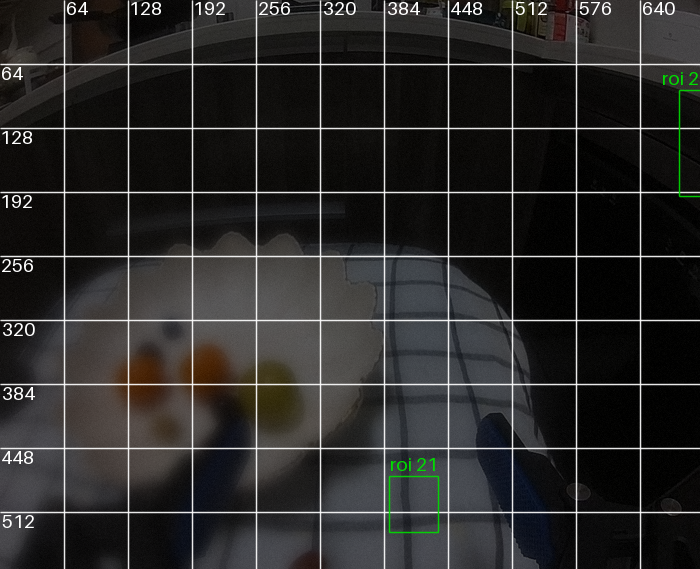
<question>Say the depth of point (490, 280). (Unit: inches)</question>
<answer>around 33.5 inches</answer>
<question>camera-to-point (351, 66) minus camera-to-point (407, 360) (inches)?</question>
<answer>around 9.6 inches</answer>
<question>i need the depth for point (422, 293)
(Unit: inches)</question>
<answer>around 15.6 inches</answer>
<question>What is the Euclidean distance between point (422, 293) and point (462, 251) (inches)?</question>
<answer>around 17.7 inches</answer>
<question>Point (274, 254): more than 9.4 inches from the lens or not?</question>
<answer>yes</answer>
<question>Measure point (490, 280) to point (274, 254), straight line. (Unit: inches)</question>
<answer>around 25.2 inches</answer>
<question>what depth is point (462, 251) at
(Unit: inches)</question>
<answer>around 31.5 inches</answer>
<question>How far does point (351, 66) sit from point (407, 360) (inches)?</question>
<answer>around 20.7 inches</answer>
